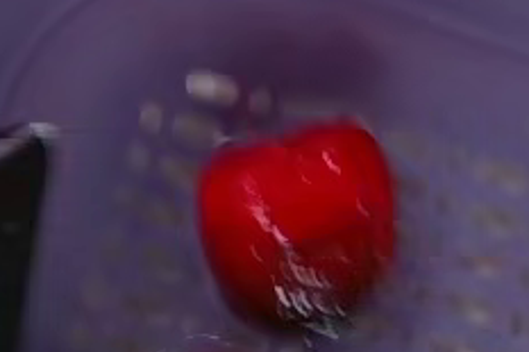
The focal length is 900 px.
The width across the red cherry at (296,212) works out to 3.1 cm.
